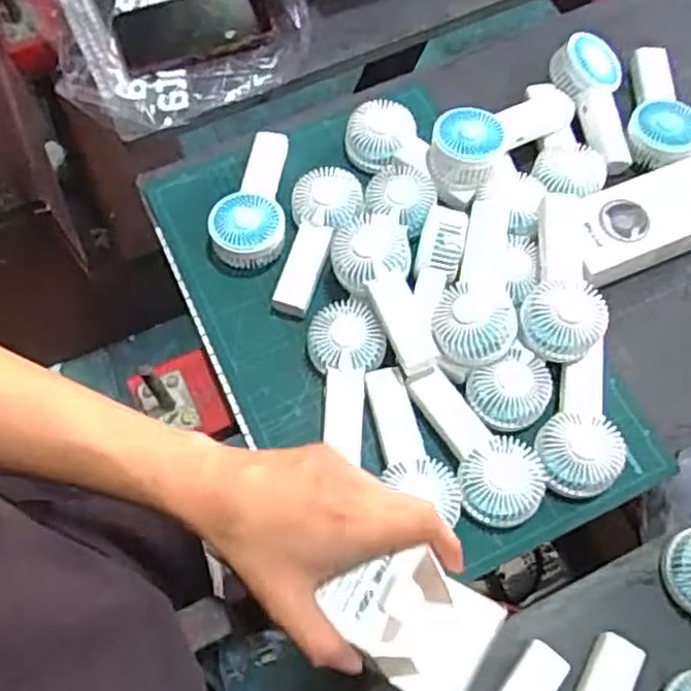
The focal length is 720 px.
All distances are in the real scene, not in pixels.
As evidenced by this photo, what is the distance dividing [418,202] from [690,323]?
0.857 ft

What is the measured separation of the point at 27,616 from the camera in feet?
0.84

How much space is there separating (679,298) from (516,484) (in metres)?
0.24

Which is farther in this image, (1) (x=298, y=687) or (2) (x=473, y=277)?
(1) (x=298, y=687)

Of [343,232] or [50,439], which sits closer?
[50,439]

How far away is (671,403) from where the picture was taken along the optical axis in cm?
59.7

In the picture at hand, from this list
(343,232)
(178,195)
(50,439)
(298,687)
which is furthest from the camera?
(298,687)

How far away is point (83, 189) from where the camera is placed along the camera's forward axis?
1.75 meters

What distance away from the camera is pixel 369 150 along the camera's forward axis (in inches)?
26.75

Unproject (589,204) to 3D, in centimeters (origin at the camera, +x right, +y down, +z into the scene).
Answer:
(21.3, -12.3, 63.1)

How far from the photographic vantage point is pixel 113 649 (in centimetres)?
30.6

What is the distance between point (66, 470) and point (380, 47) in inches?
22.45

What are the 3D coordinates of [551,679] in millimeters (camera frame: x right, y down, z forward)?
(143, 232, 502)

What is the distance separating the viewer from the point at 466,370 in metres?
0.59

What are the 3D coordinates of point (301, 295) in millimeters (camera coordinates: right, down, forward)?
(-38, -43, 628)

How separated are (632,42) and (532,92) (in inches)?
6.09

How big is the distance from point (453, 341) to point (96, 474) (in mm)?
287

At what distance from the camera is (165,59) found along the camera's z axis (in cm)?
76.6

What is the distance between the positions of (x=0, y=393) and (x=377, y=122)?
0.43m

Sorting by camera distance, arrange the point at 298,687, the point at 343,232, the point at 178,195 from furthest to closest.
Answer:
the point at 298,687, the point at 178,195, the point at 343,232

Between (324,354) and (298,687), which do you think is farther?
(298,687)

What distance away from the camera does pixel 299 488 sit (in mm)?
412

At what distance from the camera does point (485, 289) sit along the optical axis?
1.883 feet
